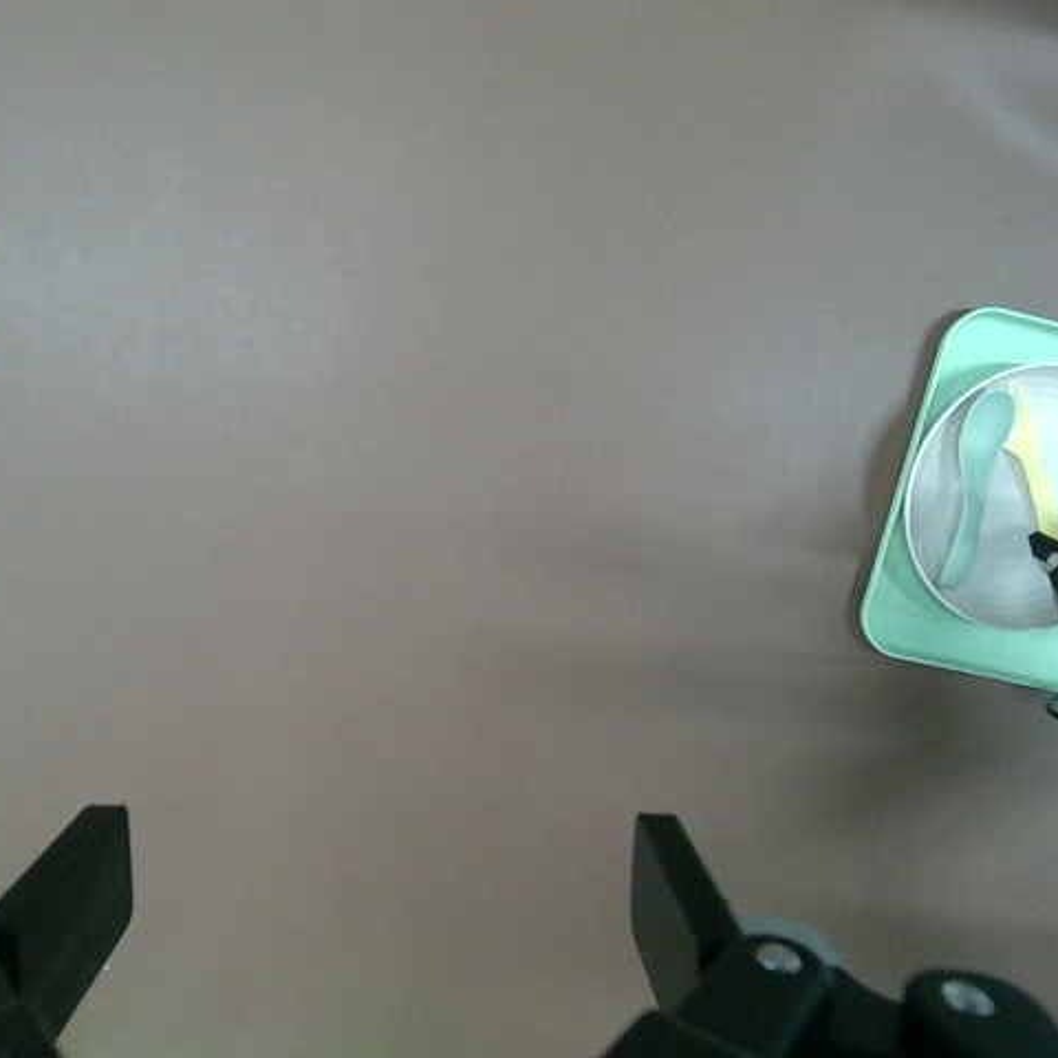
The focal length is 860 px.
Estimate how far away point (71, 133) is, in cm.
58.5
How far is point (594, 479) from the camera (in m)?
0.630
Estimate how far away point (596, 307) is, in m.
0.614
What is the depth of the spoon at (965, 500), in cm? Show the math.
Actual span ≈ 15.0 cm
Edges: (941, 586), (997, 391)
Apparent span = √((997 − 941)² + (586 − 391)²) = 203 px
Depth = focal length × actual span ÷ apparent span = 860 × 15.0 ÷ 203 = 63.5 cm
